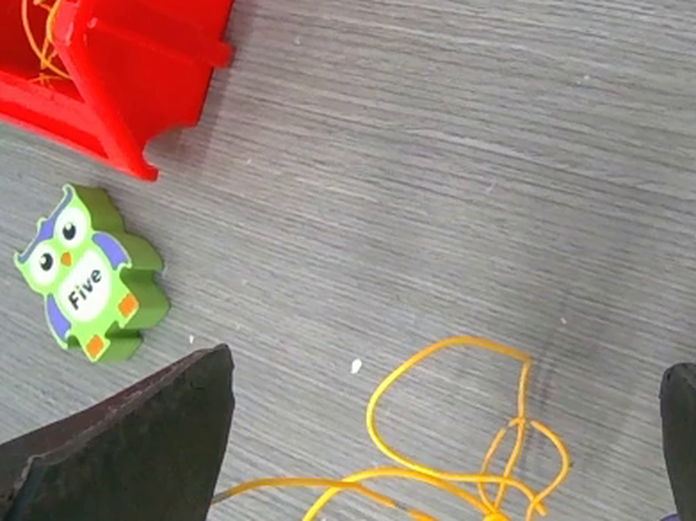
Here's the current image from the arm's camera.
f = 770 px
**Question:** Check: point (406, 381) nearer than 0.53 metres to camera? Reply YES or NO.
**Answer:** YES

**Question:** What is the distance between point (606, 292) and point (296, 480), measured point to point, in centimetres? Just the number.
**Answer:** 14.1

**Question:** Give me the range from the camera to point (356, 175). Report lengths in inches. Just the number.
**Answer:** 11.7

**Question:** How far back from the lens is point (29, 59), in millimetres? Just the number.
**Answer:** 374

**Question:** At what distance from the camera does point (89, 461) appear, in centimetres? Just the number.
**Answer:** 9.8

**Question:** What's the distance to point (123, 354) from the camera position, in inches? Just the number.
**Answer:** 13.7

